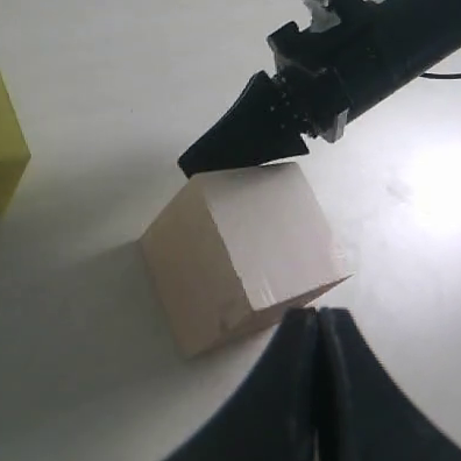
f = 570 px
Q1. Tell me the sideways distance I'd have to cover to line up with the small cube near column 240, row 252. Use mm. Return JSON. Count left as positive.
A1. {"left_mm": 41}

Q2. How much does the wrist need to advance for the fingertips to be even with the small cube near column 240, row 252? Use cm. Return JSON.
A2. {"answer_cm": 16.4}

